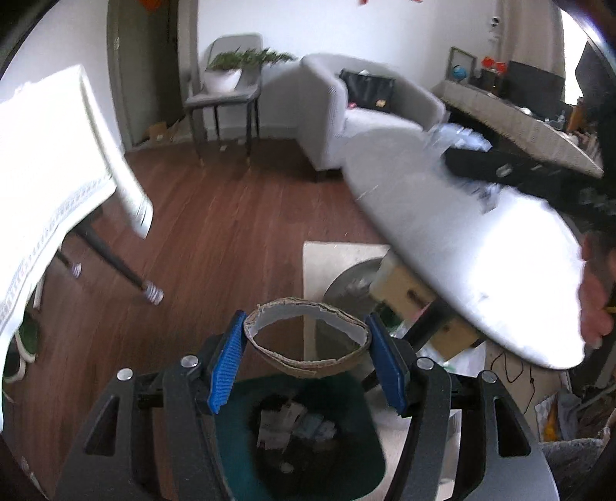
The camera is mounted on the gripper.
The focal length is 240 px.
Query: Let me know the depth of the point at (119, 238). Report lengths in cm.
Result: That's 85.6 centimeters.
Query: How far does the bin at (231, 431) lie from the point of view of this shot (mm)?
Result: I'd say 302 millimeters.
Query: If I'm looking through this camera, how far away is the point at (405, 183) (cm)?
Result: 23.1 centimeters from the camera.
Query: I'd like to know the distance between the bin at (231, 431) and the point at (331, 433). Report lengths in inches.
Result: roughly 10.0 inches
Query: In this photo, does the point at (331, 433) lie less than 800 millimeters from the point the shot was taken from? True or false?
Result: True
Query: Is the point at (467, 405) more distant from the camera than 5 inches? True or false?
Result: False
